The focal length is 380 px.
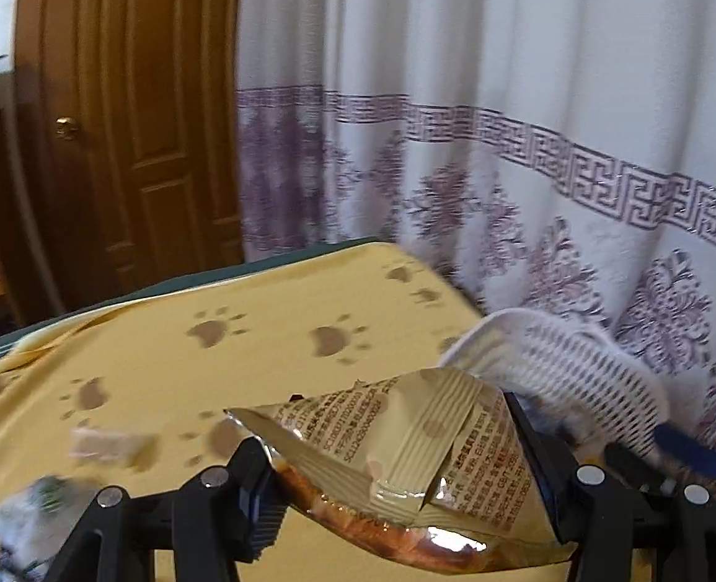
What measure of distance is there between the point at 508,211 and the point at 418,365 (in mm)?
217

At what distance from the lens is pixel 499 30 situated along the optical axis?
381mm

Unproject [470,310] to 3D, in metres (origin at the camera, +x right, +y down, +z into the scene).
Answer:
(0.128, 0.022, 0.419)

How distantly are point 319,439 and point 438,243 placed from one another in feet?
1.686

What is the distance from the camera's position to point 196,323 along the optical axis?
396 millimetres

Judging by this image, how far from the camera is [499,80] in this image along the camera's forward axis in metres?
0.419

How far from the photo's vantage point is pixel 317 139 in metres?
0.851

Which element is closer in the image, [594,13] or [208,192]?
[594,13]

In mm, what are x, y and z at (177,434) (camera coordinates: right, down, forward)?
(-155, 118, 279)

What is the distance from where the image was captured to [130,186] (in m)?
1.073

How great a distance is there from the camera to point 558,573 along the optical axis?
0.176 metres

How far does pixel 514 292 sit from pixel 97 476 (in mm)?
487

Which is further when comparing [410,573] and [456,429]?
[410,573]

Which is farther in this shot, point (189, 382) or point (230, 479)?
point (189, 382)

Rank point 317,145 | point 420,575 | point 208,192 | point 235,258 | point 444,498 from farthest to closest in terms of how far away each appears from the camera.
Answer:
point 235,258 > point 208,192 > point 317,145 > point 420,575 > point 444,498

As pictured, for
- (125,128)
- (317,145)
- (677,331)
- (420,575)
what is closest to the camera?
(420,575)

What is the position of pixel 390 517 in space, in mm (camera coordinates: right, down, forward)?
(6, 48, 71)

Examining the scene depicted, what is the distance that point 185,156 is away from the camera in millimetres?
1114

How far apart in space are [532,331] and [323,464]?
0.260m

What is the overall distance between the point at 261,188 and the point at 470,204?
0.617 metres

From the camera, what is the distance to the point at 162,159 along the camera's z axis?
3.558 feet

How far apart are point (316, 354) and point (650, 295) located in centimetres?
33.7

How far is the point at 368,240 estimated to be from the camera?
1.798 feet
